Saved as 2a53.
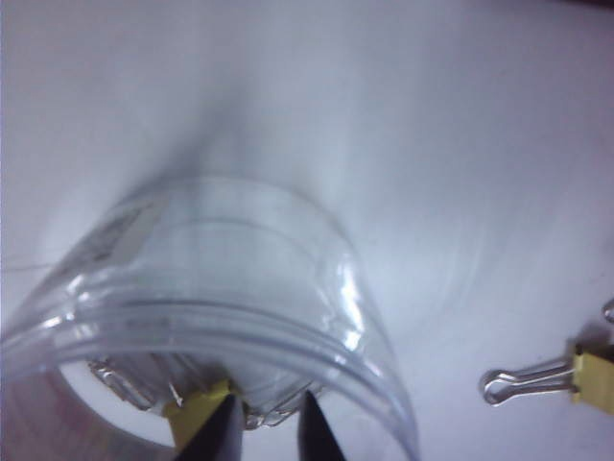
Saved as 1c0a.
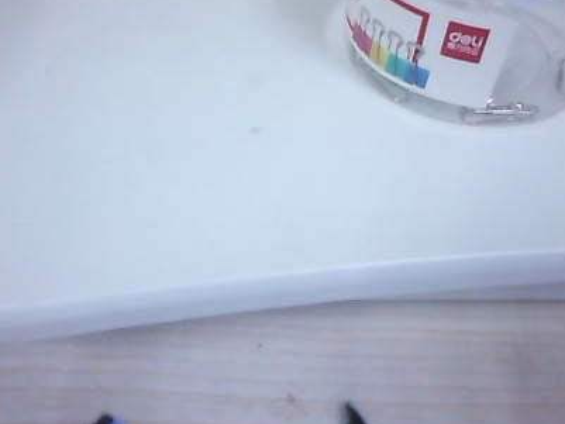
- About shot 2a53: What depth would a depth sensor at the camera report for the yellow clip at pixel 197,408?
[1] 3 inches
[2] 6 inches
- [2]
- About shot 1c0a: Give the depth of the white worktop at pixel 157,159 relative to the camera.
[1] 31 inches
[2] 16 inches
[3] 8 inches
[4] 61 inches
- [3]
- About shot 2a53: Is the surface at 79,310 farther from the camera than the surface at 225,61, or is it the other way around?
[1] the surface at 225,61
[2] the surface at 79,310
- [2]
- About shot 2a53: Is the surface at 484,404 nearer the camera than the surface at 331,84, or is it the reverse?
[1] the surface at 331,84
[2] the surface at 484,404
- [1]
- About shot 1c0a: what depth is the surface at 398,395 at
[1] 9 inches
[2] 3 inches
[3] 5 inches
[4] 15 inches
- [1]
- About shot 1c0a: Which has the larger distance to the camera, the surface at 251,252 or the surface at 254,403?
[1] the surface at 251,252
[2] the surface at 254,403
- [2]
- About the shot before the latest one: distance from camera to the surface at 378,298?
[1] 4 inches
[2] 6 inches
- [2]
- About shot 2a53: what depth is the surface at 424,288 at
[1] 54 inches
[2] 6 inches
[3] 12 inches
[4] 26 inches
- [2]
